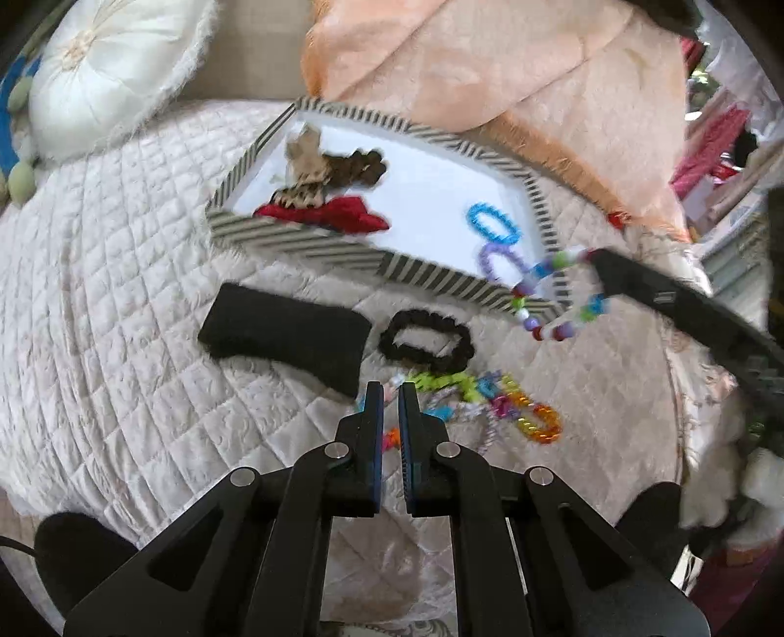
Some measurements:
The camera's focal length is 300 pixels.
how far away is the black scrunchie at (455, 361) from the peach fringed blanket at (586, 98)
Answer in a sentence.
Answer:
The peach fringed blanket at (586, 98) and the black scrunchie at (455, 361) are 47.9 cm apart.
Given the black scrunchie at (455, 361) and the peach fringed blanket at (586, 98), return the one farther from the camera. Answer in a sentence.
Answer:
Of the pair the black scrunchie at (455, 361) and the peach fringed blanket at (586, 98), the one farther out is the peach fringed blanket.
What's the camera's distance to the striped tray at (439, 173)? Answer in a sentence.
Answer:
The estimated depth of the striped tray at (439, 173) from the camera is 33.7 cm.
